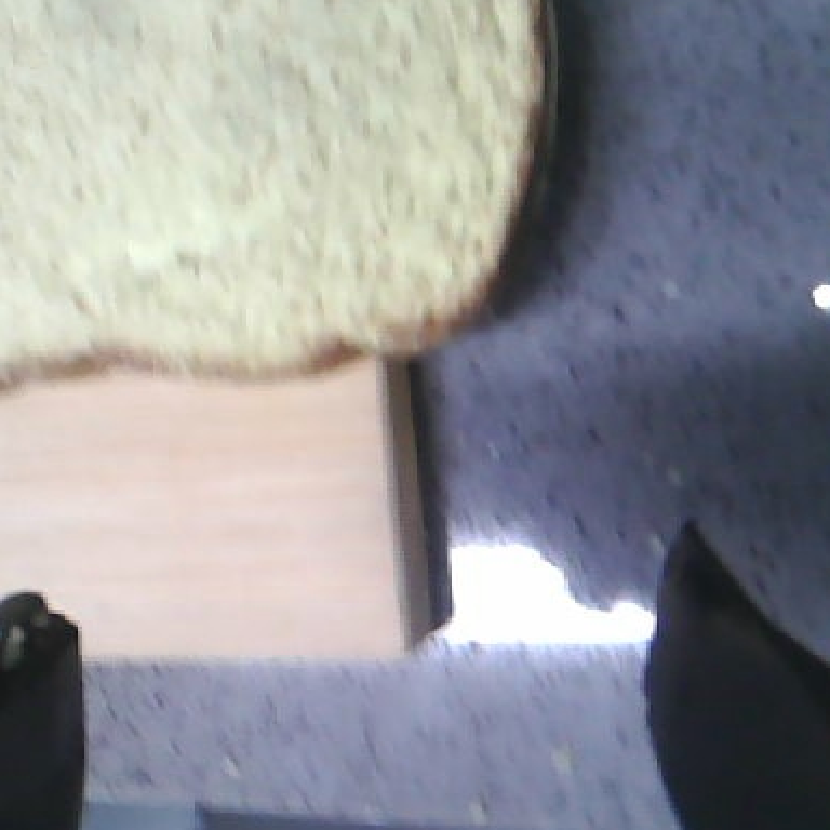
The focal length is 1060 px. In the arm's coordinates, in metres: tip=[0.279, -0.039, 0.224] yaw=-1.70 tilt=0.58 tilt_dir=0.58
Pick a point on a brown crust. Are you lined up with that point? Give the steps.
Brown crust: at (407, 340)
Where the gripper would land: (574, 555)
Gap right in the image: about -0.024 m
Gap up in the image: about 0.044 m
Image right, in the arm's axes = (cos(yaw), sin(yaw)) = (cos(-1.70), sin(-1.70)) = (-0.129, -0.992)
Image up, in the arm's axes = (-sin(yaw), cos(yaw)) = (0.992, -0.129)
Move = gap right * image right + gap up * image up = -0.024 * (-0.129, -0.992) + 0.044 * (0.992, -0.129) = (0.047, 0.018) m
New position = tip + move = (0.279, -0.039) + (0.047, 0.018) = (0.326, -0.021) m
Length of the move = sqrt(0.047^2 + 0.018^2) = 0.050 m
Lined up (within 0.02 m)? 0.050 >= 0.02, so no
